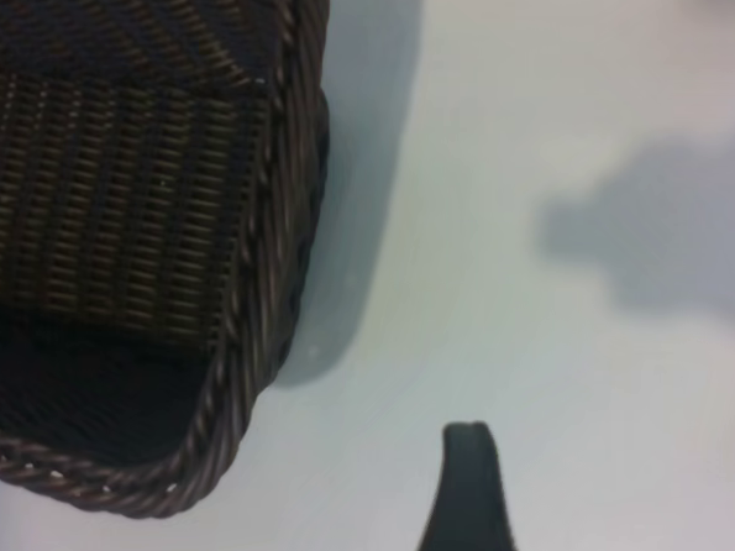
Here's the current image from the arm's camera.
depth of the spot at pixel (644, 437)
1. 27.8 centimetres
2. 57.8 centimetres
1
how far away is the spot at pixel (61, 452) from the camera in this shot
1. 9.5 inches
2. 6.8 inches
1
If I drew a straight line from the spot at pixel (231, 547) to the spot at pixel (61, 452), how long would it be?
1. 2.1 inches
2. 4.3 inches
2
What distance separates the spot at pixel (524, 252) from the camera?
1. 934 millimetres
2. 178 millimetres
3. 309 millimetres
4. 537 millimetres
3
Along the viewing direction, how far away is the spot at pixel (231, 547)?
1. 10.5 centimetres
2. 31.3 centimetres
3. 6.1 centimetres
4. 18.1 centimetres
2
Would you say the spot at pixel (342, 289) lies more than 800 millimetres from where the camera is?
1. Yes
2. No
2
